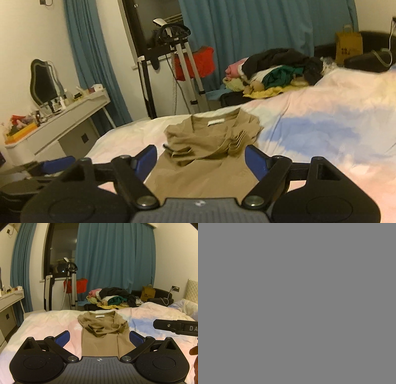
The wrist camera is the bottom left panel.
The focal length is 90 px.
Input: Would you say the tan shirt at (101, 330) or the bed at (49, 322) is farther from the camera?
1. the tan shirt
2. the bed
Output: 2. the bed
Input: Would you say pixel (166, 331) or the red cloth at (78, 286) is farther from the camera?
1. pixel (166, 331)
2. the red cloth at (78, 286)
Output: 2. the red cloth at (78, 286)
Input: Would you say pixel (156, 291) or pixel (166, 312) is farther from the camera?
1. pixel (156, 291)
2. pixel (166, 312)
Output: 1. pixel (156, 291)
Input: I need the actual distance from pixel (110, 288) to the red cloth at (78, 286), not the on-screen one.
1. 0.5 metres
2. 0.7 metres
Output: 1. 0.5 metres
Input: how far is it the bed at (49, 322) to the tan shirt at (101, 330)
1. 1.3 metres
2. 0.3 metres
3. 0.2 metres
4. 0.6 metres
Output: 2. 0.3 metres
